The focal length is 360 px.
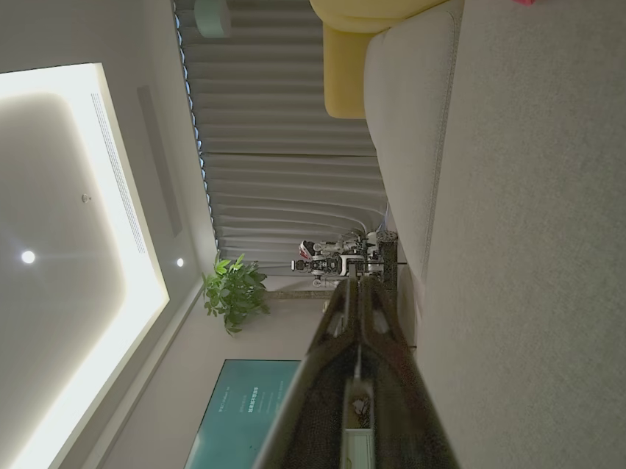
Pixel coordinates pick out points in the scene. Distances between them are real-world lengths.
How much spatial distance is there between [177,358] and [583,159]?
384.1 cm

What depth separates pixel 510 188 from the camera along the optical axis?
24.1cm

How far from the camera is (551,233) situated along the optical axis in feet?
0.646

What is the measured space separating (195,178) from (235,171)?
416 millimetres

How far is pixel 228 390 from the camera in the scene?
313.3 cm

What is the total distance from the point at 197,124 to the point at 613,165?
13.270 feet

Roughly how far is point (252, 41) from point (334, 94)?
4.072 ft

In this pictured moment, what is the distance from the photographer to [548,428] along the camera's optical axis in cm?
20.8

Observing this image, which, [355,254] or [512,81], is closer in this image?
[512,81]

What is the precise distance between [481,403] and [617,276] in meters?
0.198

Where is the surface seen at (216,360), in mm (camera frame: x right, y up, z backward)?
(-881, -1174, -3517)

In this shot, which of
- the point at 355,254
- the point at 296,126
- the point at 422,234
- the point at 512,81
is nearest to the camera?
the point at 512,81

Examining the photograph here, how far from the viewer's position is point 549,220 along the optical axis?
19.9 cm

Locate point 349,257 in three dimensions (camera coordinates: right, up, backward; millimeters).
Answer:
(329, -207, -3192)

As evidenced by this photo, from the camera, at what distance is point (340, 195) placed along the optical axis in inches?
162.82

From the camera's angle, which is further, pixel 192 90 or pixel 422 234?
pixel 192 90

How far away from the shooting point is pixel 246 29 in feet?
11.264

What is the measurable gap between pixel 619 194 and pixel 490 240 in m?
0.129

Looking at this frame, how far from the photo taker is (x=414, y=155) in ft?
2.393

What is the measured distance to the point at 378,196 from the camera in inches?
160.76

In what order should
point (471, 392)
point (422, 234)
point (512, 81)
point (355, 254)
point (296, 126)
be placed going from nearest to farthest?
point (512, 81) → point (471, 392) → point (422, 234) → point (355, 254) → point (296, 126)

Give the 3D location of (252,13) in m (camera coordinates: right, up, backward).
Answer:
(-0.552, 2.042, -3.376)
